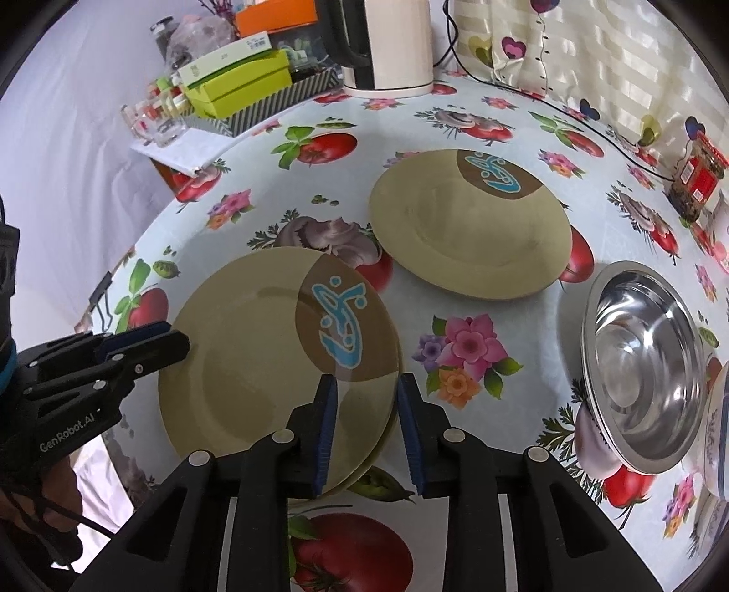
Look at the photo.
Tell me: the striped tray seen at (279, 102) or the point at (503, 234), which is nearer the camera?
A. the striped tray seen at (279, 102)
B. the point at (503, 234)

B

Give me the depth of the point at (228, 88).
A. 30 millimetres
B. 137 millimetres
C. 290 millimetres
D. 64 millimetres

C

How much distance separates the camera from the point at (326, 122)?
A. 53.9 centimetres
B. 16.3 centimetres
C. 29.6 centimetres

C

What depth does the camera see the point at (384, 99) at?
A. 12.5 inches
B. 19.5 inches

A

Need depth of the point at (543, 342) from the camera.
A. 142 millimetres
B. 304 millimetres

A

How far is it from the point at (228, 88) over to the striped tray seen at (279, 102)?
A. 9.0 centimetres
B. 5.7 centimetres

A

